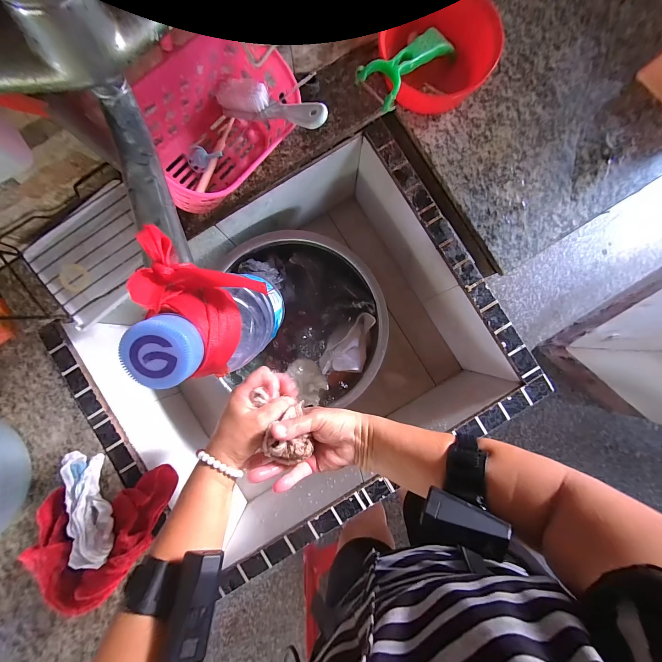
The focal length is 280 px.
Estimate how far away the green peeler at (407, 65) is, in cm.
39.4
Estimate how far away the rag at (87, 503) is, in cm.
42.0
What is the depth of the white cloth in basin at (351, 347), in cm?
53.4
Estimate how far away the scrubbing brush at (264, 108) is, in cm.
34.4
